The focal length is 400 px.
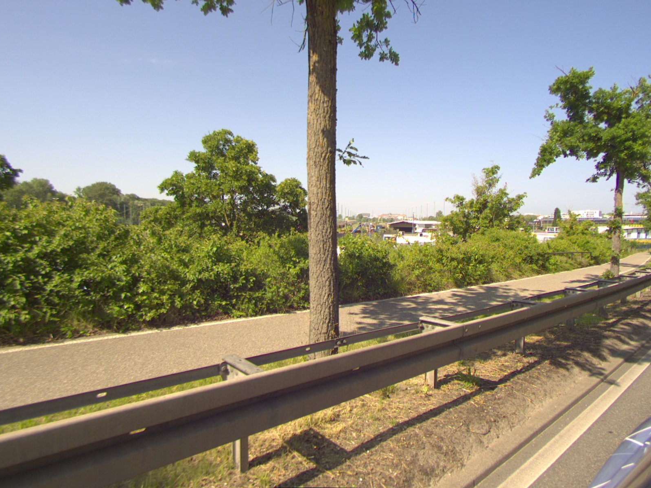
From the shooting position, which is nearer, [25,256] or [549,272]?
[25,256]

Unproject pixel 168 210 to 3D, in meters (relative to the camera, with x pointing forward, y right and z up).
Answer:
(13.02, -5.12, 1.04)

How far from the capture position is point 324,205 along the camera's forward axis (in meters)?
3.45

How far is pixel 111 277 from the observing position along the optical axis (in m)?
5.33

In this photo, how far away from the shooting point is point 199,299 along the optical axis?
5977 millimetres

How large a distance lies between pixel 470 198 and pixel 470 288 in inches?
429

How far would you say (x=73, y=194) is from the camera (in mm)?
6082

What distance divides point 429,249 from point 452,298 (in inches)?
95.5

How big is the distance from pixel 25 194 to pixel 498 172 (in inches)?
774

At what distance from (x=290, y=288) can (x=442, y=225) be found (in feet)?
51.7

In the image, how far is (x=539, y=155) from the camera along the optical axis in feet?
38.4

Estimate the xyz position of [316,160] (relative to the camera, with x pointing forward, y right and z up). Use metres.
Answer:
(3.44, -0.08, 0.69)

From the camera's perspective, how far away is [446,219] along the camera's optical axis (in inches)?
805

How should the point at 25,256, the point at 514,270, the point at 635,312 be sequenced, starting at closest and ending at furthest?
1. the point at 25,256
2. the point at 635,312
3. the point at 514,270

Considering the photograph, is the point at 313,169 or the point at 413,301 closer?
the point at 313,169

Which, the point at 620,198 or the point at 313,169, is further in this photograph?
the point at 620,198

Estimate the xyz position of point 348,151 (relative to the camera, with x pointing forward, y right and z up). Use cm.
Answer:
(340, 19, 75)

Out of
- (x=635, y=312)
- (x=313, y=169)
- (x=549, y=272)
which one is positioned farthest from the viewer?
(x=549, y=272)

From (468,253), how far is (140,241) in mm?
9080

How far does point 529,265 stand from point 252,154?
1099 cm

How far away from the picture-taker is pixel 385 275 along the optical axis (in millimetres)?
9198

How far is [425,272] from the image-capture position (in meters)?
10.7

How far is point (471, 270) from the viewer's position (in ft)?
38.7
